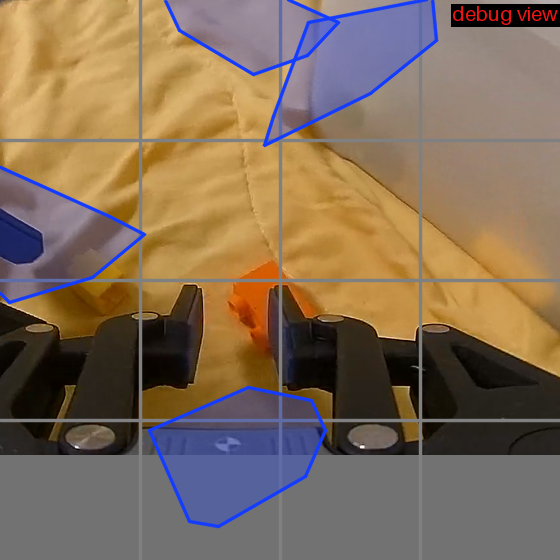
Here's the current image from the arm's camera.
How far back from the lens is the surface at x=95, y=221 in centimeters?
Roughly 19.7 cm.
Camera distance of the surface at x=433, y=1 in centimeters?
Roughly 15.1 cm.
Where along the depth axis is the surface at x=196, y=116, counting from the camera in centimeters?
Roughly 24.1 cm.
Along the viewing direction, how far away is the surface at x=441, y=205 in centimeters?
Roughly 21.9 cm.
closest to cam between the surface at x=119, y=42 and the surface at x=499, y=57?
The surface at x=499, y=57.
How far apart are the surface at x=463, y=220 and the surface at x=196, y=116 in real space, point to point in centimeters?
Roughly 14.3 cm.
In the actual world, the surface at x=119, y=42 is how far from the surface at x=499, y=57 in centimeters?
Roughly 22.7 cm.
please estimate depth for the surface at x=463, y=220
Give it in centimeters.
Roughly 21.3 cm.
